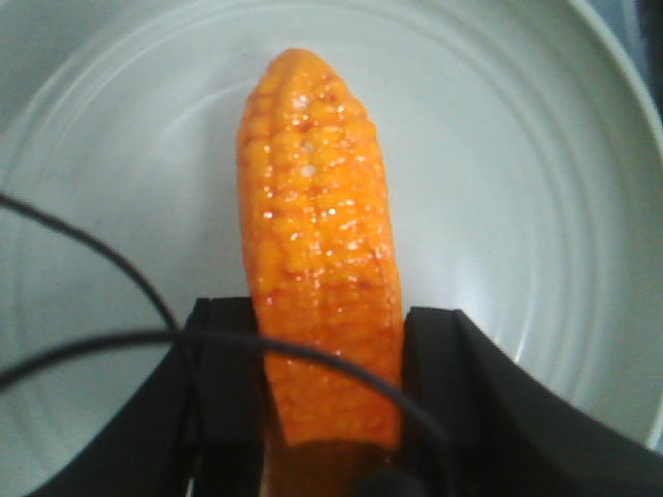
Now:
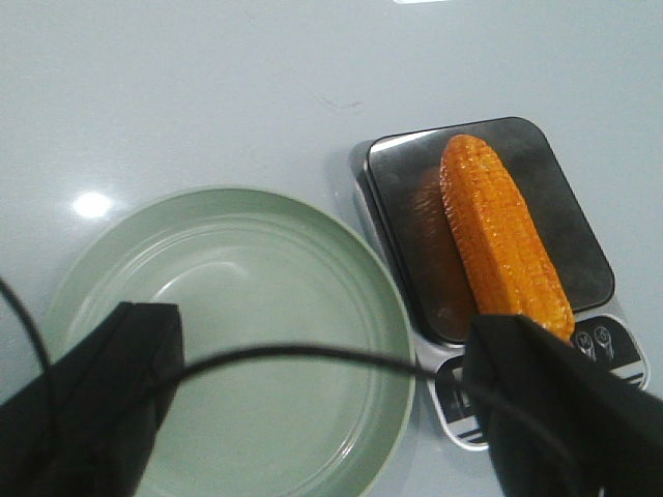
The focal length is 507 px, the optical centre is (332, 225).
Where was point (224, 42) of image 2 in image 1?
out of view
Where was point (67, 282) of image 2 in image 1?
out of view
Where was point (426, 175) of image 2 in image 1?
out of view
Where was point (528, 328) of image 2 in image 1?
on the gripper
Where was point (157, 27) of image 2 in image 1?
out of view
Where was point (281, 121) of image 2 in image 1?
out of view
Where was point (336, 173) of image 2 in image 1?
out of view
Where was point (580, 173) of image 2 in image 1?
out of view
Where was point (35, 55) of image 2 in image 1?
out of view
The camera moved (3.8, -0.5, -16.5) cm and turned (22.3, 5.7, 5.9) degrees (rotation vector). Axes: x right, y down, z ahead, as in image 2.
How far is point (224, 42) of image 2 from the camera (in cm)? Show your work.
In image 1: out of view, so can't triangulate
Estimated depth ≈ 39.9 cm
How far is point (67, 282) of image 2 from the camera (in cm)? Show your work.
In image 1: out of view, so can't triangulate
Estimated depth ≈ 27.3 cm
